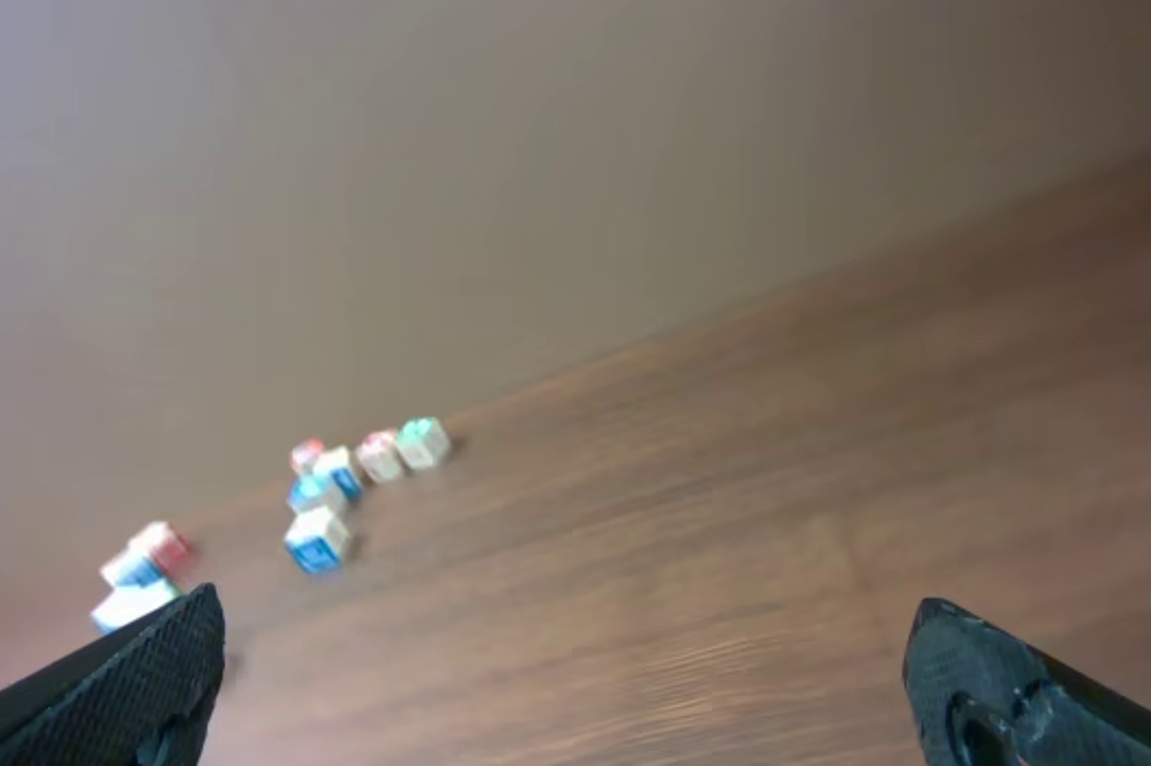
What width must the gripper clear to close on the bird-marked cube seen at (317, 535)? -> approx. 4.4 centimetres
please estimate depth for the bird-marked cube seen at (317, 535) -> approx. 50.9 centimetres
